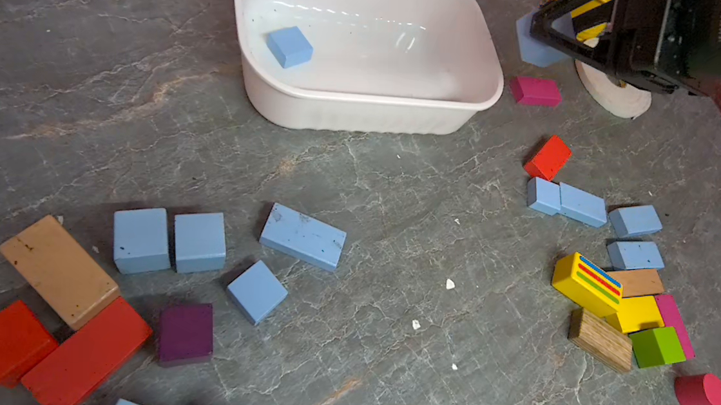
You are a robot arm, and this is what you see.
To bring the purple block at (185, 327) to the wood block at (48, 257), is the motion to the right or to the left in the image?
left
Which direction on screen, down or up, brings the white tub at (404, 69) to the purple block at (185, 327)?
down
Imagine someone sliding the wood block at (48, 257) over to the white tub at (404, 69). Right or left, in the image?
right
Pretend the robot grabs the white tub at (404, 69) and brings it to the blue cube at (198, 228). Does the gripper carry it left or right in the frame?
left
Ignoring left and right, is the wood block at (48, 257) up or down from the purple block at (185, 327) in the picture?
up
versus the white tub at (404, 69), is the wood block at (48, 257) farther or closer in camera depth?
closer
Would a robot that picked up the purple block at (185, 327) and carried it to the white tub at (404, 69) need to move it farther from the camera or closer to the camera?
farther
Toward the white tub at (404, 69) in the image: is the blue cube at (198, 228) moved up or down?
up
